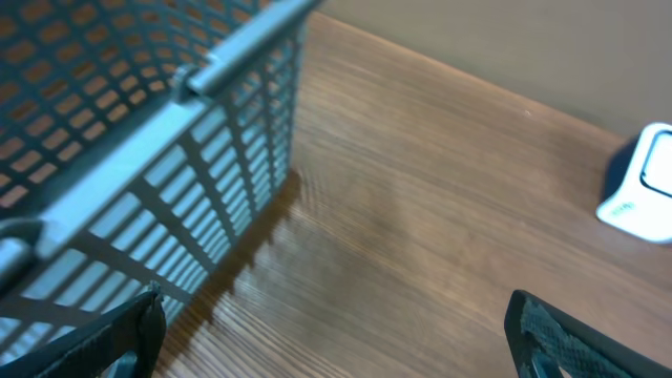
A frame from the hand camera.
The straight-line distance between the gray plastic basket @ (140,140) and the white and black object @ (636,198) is 20.7 inches.
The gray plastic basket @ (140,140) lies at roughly 6.0 inches from the camera.
